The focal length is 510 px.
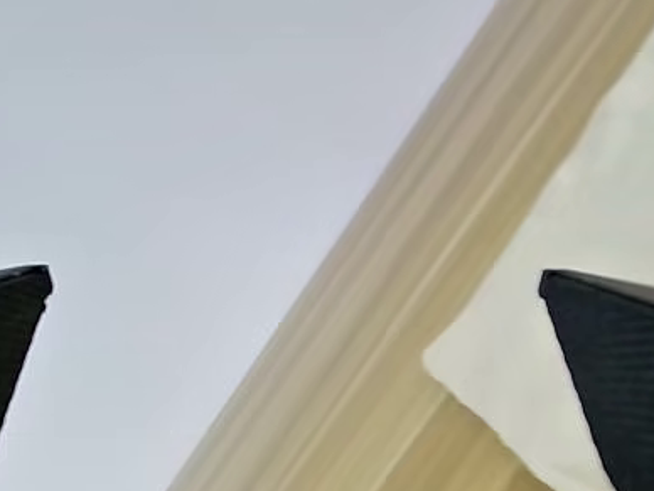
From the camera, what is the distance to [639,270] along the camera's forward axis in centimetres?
20.8

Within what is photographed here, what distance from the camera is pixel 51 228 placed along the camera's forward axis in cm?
50.3

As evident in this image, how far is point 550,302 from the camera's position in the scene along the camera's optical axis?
9.7cm

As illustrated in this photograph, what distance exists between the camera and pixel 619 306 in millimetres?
77

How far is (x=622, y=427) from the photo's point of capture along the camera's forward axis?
78 millimetres

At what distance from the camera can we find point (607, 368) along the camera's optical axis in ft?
0.268

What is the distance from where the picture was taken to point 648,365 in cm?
7.2

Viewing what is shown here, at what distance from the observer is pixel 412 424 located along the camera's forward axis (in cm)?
26.1

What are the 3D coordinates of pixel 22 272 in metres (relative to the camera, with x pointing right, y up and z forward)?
(-0.053, -0.005, 0.085)

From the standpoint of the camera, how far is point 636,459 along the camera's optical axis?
7.5cm
